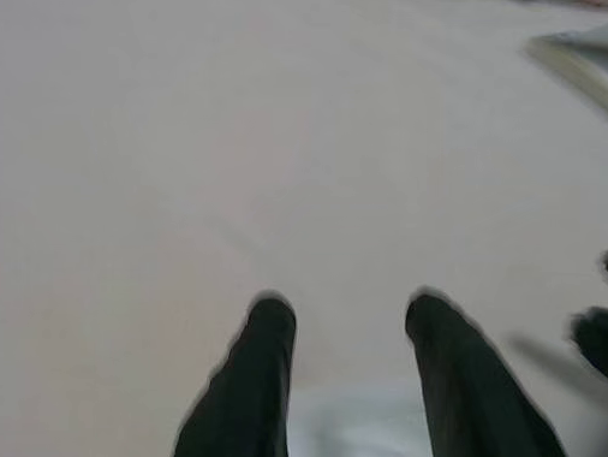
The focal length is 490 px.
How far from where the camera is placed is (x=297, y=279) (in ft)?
0.72

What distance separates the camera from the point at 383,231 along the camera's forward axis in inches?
9.59

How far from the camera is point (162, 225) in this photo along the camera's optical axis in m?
0.23

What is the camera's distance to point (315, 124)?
30.5 centimetres

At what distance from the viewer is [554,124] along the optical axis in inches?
13.01

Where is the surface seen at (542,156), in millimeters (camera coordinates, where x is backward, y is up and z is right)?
(-302, 45, 149)

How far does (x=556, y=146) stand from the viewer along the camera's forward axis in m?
0.31

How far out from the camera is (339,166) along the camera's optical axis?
0.28 metres

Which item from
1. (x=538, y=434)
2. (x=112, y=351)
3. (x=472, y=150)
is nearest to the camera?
(x=538, y=434)

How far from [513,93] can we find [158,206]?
267 mm

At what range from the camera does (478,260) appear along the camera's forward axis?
0.23 meters

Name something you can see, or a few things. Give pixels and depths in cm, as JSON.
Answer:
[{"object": "white paper scrap", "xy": [358, 452], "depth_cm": 16.8}]

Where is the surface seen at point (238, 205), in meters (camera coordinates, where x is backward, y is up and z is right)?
(-0.249, 0.012, -0.033)

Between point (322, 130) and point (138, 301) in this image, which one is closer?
point (138, 301)

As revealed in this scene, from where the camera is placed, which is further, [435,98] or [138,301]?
[435,98]

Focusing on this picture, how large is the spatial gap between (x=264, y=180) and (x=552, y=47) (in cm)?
28.9

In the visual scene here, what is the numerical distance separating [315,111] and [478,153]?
0.10m

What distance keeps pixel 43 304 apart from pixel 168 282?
0.05m
